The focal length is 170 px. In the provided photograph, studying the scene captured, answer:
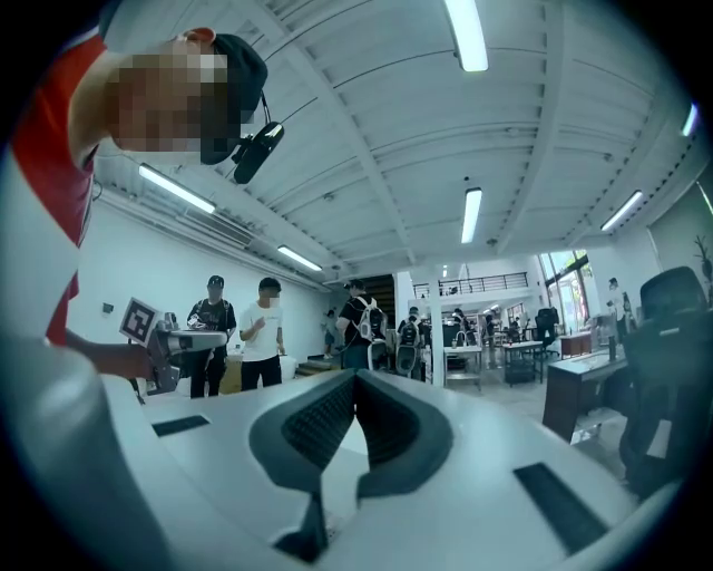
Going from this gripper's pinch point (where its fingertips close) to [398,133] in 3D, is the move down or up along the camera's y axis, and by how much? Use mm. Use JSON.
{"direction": "up", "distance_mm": 1556}

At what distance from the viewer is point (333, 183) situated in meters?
1.947

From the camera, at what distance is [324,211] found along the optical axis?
2470 millimetres

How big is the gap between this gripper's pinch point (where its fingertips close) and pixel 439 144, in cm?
214.2

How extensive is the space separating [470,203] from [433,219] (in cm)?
86.8

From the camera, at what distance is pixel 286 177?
181.2 cm

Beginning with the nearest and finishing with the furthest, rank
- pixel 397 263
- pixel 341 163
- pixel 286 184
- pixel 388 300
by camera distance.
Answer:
pixel 341 163 < pixel 286 184 < pixel 397 263 < pixel 388 300

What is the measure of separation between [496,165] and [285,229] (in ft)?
10.399

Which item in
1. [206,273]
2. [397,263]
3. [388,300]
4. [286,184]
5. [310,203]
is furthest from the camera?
[388,300]

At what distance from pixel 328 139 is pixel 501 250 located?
371.4 cm

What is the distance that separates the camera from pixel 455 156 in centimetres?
144.5

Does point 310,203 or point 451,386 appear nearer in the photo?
point 310,203

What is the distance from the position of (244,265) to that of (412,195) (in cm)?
373.7

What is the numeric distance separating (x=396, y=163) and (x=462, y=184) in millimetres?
959

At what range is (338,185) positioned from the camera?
198.1cm

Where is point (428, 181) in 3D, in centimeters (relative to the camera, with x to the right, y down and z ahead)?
(88.0, -133.7, 184.4)

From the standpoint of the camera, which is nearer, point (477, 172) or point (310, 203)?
point (477, 172)

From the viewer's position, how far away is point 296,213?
2.481 metres

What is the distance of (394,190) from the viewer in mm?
2041

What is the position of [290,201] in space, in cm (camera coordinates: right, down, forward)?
(-100.9, -125.0, 221.2)

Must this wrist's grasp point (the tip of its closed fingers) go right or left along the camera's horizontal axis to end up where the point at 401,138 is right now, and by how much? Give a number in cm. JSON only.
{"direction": "right", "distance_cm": 43.6}

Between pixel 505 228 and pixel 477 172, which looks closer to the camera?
pixel 477 172

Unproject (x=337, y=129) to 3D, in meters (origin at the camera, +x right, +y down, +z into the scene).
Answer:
(-0.214, -1.524, 1.279)

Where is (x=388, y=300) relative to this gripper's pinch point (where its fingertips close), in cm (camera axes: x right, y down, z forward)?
(85.9, 35.8, 472.7)

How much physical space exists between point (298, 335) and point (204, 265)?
301.0 centimetres

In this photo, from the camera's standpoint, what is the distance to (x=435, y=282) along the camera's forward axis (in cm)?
362.5

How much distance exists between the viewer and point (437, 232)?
2935 mm
